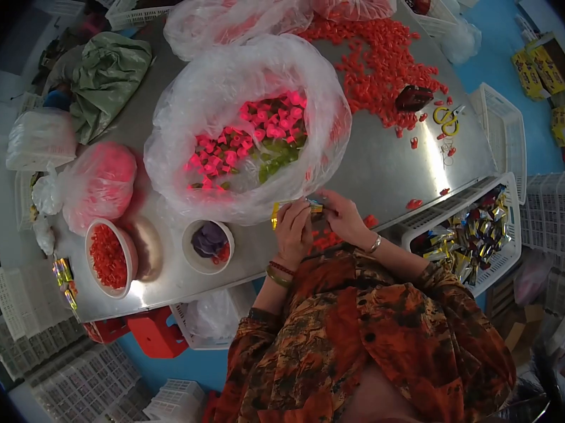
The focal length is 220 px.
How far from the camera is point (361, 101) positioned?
22.18 inches

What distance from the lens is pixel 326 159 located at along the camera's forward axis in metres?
0.542

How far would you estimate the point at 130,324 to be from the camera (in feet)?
3.121

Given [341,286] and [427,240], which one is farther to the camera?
[427,240]

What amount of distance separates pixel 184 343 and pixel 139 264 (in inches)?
25.52

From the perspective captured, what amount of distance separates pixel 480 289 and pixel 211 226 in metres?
0.996

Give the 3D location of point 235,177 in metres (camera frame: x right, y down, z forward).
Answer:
(-0.139, -0.101, 0.637)

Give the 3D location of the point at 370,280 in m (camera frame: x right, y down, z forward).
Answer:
(0.168, 0.132, 0.377)

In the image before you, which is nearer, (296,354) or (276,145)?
(296,354)

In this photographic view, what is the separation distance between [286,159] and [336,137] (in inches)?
6.19

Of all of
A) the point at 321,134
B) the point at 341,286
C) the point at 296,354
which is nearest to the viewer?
the point at 296,354

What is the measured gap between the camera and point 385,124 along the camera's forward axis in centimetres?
57.5

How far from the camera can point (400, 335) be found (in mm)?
200

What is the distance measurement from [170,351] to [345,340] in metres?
1.155

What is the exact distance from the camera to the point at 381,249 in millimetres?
381

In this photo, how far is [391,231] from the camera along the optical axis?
0.736 m

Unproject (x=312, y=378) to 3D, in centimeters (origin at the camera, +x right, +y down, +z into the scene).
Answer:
(3.2, 18.8, 19.0)

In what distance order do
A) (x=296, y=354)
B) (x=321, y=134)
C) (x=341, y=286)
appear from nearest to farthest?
1. (x=296, y=354)
2. (x=341, y=286)
3. (x=321, y=134)

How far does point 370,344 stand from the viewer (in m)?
0.198

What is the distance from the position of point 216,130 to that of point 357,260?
470 mm

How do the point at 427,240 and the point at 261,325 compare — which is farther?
the point at 427,240

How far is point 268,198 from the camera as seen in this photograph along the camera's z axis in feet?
2.013

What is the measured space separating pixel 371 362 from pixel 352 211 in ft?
0.958
